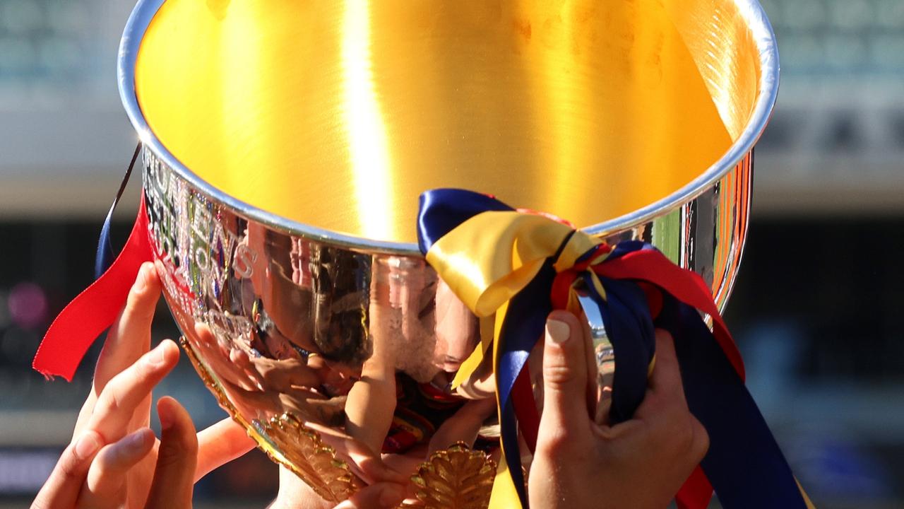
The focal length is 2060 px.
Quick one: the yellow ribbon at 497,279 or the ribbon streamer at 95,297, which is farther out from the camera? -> The ribbon streamer.
